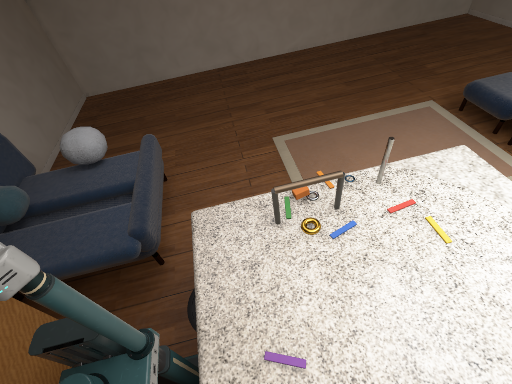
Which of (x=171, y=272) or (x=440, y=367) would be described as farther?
(x=171, y=272)

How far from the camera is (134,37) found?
15.642 ft

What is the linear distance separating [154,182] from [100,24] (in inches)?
152.88

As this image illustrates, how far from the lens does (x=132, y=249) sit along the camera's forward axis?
6.267ft

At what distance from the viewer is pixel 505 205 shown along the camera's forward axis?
4.434 feet

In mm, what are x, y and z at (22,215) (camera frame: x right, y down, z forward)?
(-1932, 194, 2190)

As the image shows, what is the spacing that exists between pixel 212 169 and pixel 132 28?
3359 mm

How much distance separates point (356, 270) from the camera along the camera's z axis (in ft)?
4.012

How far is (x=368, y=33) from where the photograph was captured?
5.573 metres

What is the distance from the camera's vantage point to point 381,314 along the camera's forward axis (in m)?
1.085

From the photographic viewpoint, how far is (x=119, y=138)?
408.8cm

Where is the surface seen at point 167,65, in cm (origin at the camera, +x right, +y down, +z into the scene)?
(-174.1, -248.8, 520.6)

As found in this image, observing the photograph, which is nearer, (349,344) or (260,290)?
(349,344)

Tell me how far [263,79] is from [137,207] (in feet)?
11.914

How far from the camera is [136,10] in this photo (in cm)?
450.2

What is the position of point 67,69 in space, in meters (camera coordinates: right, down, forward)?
(-3.465, -2.252, 4.866)

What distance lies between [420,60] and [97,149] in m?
5.120

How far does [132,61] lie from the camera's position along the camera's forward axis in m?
5.031

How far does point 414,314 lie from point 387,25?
6344 mm

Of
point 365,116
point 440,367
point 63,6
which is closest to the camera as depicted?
point 440,367

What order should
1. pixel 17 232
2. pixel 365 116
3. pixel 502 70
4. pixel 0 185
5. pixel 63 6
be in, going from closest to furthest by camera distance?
pixel 17 232, pixel 0 185, pixel 365 116, pixel 502 70, pixel 63 6

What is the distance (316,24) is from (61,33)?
4613 mm

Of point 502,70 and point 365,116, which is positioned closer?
point 365,116
